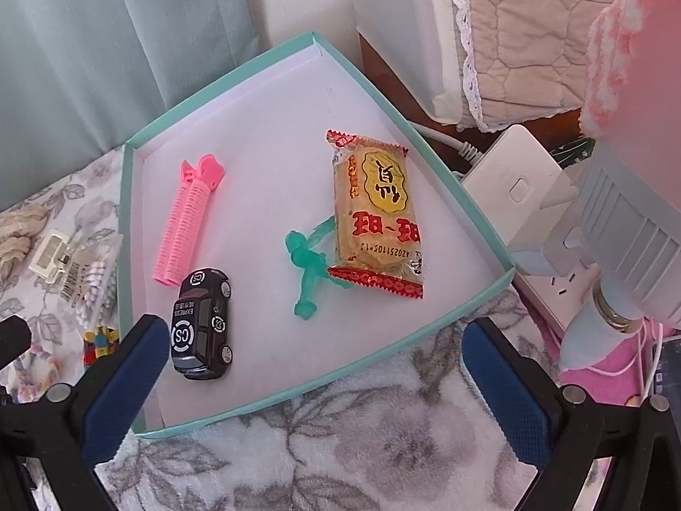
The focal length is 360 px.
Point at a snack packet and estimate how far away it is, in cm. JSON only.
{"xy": [378, 238], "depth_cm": 17.7}
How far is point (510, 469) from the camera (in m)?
0.129
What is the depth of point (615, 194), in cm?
8.6
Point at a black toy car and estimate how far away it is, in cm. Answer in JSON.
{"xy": [202, 355], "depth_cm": 18.2}
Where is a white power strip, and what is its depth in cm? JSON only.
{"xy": [515, 175], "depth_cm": 22.7}
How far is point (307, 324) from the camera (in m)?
0.197
